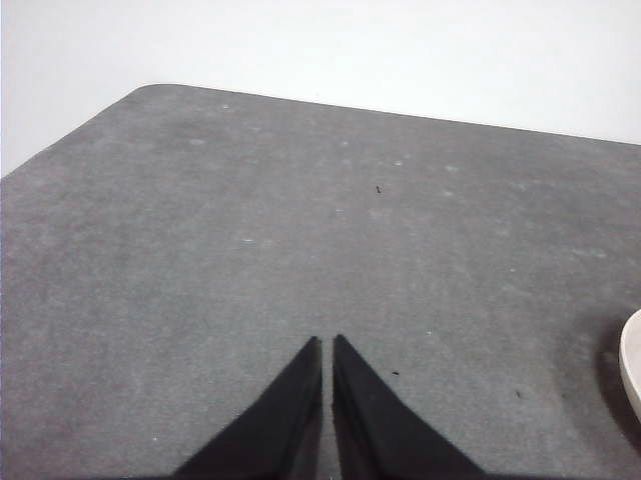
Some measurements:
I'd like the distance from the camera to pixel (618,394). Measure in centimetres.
Close to 28.1 centimetres.
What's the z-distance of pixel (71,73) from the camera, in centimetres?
I'd estimate 69.1 centimetres.
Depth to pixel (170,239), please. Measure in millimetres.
363 millimetres.
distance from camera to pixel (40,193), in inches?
It's 15.6 inches away.
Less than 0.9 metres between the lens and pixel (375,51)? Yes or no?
yes
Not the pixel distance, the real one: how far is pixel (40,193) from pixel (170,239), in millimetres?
About 135 millimetres apart.
